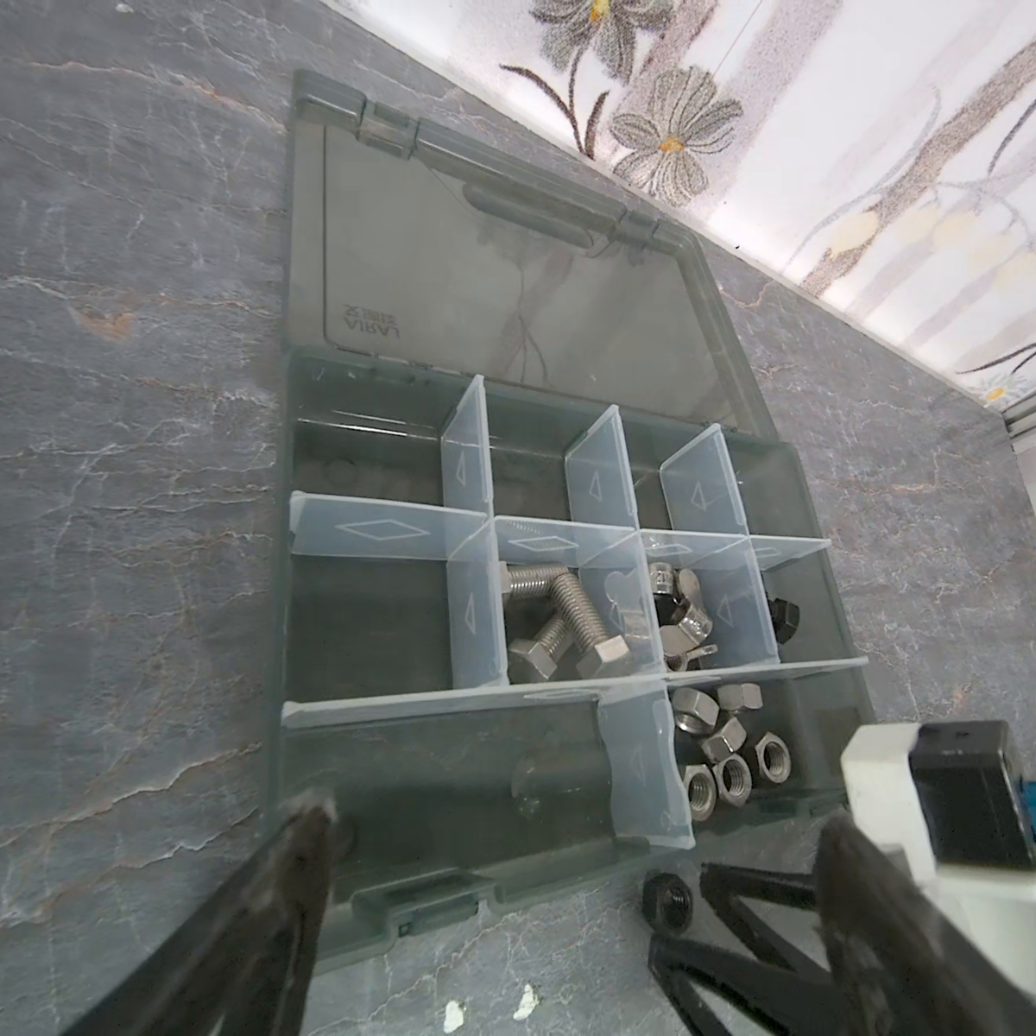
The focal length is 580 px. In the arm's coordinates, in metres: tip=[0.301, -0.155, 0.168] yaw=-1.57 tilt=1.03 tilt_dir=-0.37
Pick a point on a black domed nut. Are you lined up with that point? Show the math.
Black domed nut: pixel (666, 897)
Going straight down, the gripper lands at: (350, 833)
Offset right in the picture ≈ 0.140 m
Offset up in the picture ≈ -0.026 m
Picture right, in the arm's axes = (cos(yaw), sin(yaw)) = (cos(-1.57), sin(-1.57)) = (0.001, -1.000)
Picture up, in the arm's axes = (-sin(yaw), cos(yaw)) = (1.000, 0.001)
Move = offset right × picture right + offset up × picture up = 0.140 × (0.001, -1.000) + (-0.026) × (1.000, 0.001) = (-0.026, -0.140) m
Goal = tip + move = (0.301, -0.155) + (-0.026, -0.140) = (0.275, -0.295) m
Distance to move = √((-0.026)² + (-0.140)²) = 0.142 m
Lined up (within 0.02 m)? 0.142 ≥ 0.02, so no
